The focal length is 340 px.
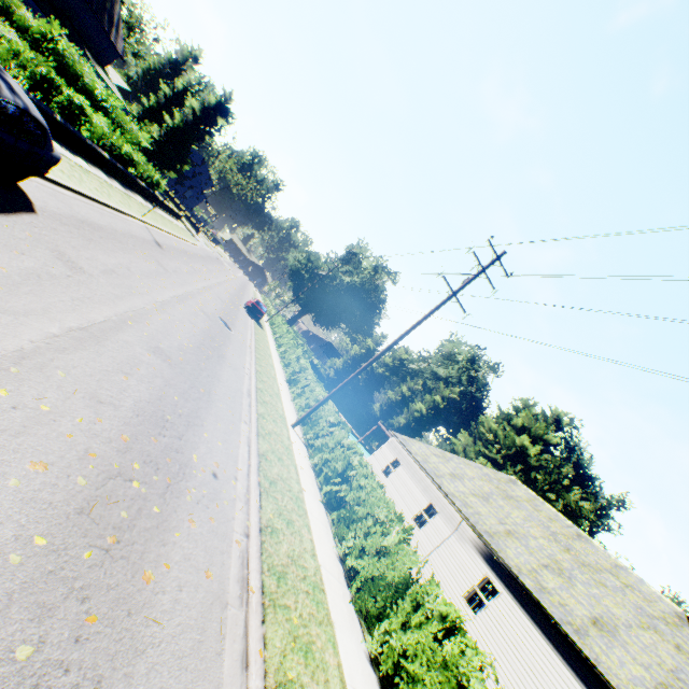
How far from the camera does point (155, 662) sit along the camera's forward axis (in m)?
3.14

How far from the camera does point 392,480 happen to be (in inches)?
906

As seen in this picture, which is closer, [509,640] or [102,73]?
[509,640]

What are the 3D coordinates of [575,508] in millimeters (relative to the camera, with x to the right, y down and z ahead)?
(30332, 21564, 45250)

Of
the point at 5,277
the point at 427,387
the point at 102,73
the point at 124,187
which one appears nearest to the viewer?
the point at 5,277

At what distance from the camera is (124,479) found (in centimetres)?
436

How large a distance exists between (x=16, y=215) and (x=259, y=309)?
1021 inches

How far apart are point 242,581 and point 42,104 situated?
669 inches

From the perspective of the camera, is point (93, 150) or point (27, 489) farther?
point (93, 150)

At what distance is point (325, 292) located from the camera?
60.4 m

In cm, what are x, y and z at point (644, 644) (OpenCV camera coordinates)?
(1061, 1061, 1219)

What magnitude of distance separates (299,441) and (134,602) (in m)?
10.4

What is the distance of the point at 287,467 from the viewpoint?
10047mm

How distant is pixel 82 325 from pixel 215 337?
325 inches

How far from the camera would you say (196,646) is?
3.62 metres

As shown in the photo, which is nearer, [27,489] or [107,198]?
[27,489]

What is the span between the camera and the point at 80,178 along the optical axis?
42.2ft

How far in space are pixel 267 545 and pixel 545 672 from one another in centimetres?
1247

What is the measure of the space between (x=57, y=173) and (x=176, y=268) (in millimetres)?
6718

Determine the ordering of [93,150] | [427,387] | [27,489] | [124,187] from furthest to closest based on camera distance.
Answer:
1. [427,387]
2. [124,187]
3. [93,150]
4. [27,489]

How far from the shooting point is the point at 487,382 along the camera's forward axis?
68.2m

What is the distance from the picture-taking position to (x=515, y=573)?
46.8 feet

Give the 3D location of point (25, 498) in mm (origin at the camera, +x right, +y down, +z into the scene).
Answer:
(-2917, 1412, 3148)
